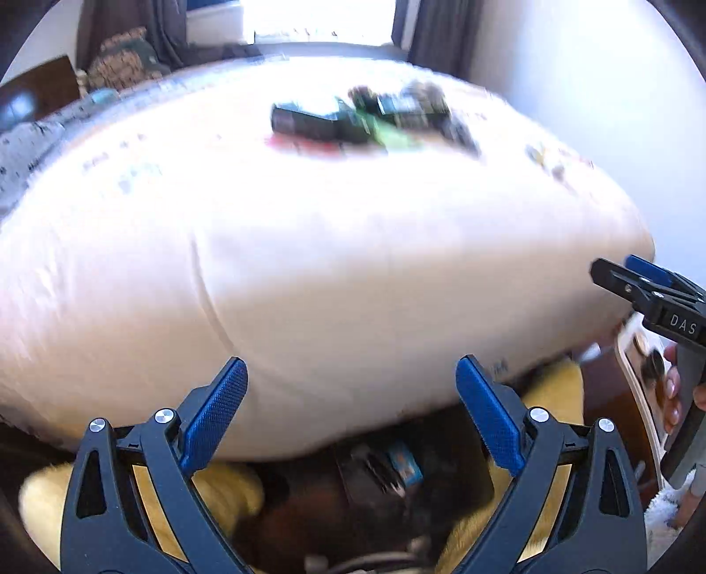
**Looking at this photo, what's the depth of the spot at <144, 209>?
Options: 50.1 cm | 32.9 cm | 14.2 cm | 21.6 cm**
14.2 cm

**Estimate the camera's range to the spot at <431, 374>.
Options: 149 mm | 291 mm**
149 mm

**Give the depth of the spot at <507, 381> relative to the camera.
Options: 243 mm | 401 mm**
243 mm

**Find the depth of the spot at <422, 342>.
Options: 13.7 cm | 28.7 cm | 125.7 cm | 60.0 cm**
13.7 cm

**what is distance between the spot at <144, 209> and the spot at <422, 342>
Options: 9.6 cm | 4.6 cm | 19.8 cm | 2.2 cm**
19.8 cm

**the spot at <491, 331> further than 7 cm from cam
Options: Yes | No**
Yes

